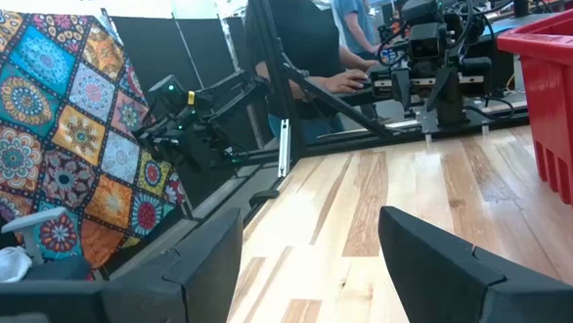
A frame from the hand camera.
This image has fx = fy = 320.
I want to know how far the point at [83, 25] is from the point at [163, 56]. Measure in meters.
0.676 meters
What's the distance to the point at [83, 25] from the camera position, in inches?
79.5 inches
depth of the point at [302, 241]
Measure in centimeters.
46.2 centimeters
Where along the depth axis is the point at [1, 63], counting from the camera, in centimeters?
159.3 centimeters
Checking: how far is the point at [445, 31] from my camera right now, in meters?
0.510 meters
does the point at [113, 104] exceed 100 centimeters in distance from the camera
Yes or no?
Yes
